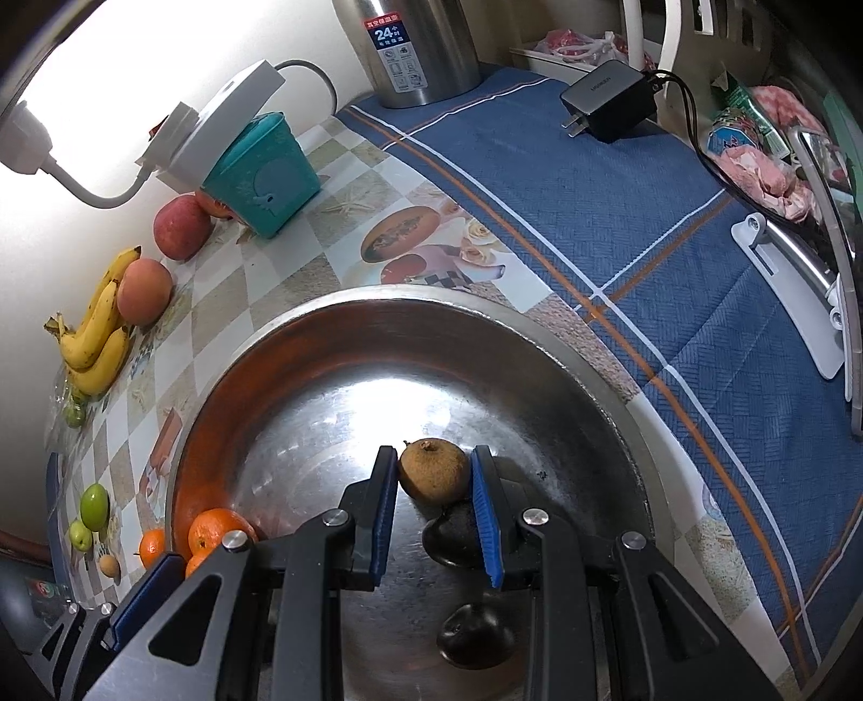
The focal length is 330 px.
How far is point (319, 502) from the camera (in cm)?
14.3
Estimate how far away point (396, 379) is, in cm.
15.0
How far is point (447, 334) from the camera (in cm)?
12.9
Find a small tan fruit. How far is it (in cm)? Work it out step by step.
Position in the image: (432, 466)
Edges: (434, 438), (434, 504)
Span in pixels = 504 - 438 = 66 px
Actual span ≈ 2.3 cm
Distance from the camera = focal length · actual span / span in pixels = 330 · 2.3 / 66 = 11.5 cm
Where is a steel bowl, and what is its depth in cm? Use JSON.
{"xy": [357, 371], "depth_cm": 15.5}
